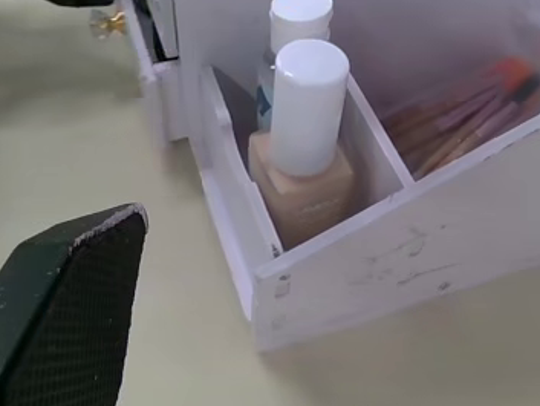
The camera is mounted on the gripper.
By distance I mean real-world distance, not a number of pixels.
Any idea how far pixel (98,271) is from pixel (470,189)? 15.1 centimetres
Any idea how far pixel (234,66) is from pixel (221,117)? 3.7 centimetres
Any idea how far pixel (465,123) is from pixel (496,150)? 11.6 centimetres
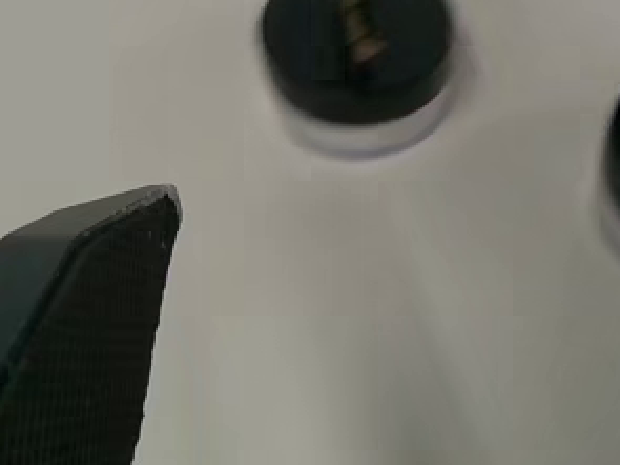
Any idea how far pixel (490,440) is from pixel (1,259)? 12.8 centimetres
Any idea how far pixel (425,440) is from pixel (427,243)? 5.0 centimetres
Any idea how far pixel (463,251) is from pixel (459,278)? 0.8 centimetres
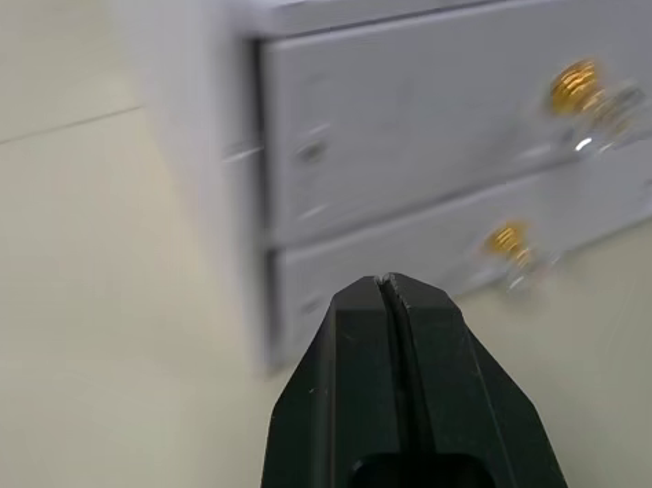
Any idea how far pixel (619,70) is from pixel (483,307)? 9.1 centimetres
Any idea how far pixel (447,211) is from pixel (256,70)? 6.7 centimetres
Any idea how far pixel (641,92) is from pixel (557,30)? 4.5 centimetres
